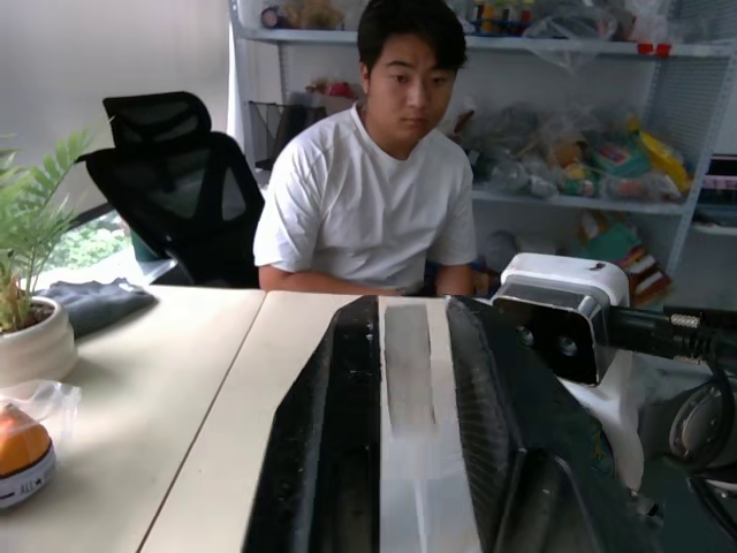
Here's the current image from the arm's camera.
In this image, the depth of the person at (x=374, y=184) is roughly 95.4 cm.
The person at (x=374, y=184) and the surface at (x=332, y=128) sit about 14.6 cm from each other.
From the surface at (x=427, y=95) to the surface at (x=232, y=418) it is 70.3 cm.
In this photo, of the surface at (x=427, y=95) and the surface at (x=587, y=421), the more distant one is the surface at (x=427, y=95).
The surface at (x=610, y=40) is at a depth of 137.6 cm.
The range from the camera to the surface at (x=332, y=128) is 93.9 cm.
